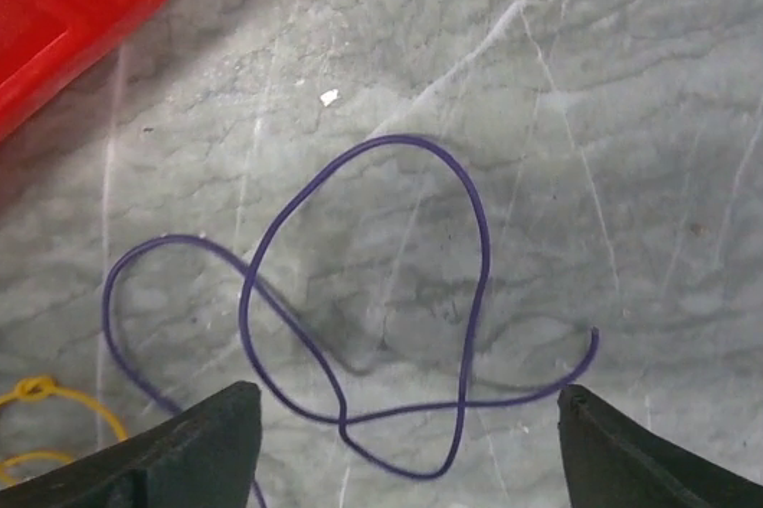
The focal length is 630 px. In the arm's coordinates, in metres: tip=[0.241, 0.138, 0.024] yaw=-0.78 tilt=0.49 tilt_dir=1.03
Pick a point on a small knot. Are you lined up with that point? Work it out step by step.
Small knot: at (35, 389)
Going straight down, the gripper lands at: (417, 361)
Offset right in the image ≈ -0.114 m
Offset up in the image ≈ -0.016 m
Image right, in the arm's axes = (cos(yaw), sin(yaw)) = (cos(-0.78), sin(-0.78)) = (0.711, -0.703)
Image up, in the arm's axes = (-sin(yaw), cos(yaw)) = (0.703, 0.711)
Move = offset right × image right + offset up × image up = -0.114 × (0.711, -0.703) + (-0.016) × (0.703, 0.711) = (-0.092, 0.069) m
Goal = tip + move = (0.241, 0.138) + (-0.092, 0.069) = (0.149, 0.207) m
Length of the move = √((-0.092)² + 0.069²) = 0.115 m
Lined up (within 0.02 m)? 0.115 ≥ 0.02, so no
